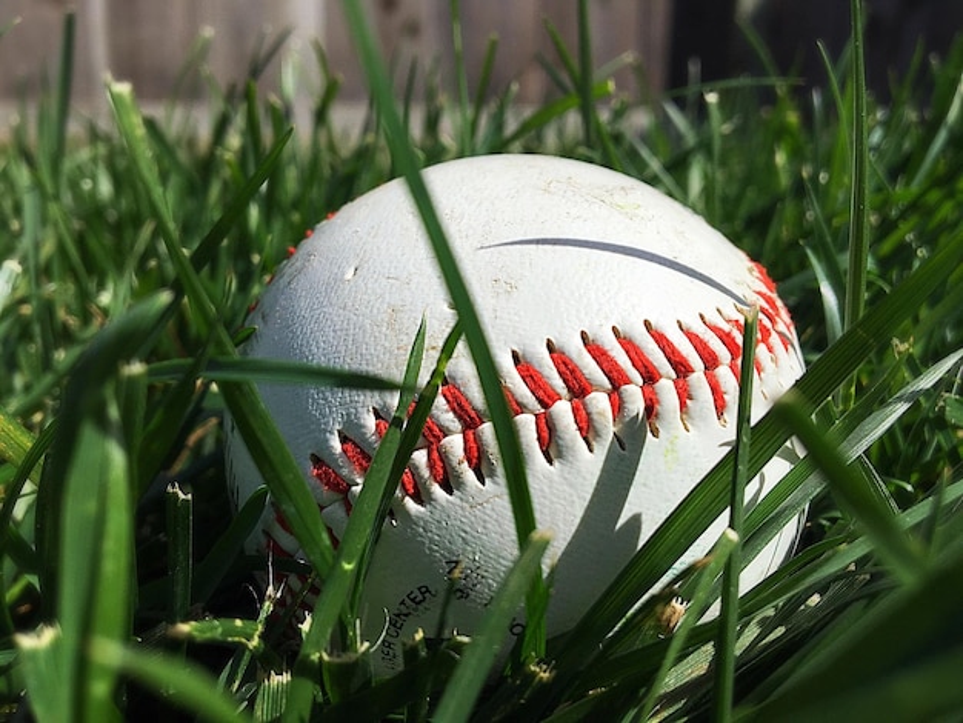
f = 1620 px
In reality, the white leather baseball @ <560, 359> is 0.072 m wide.
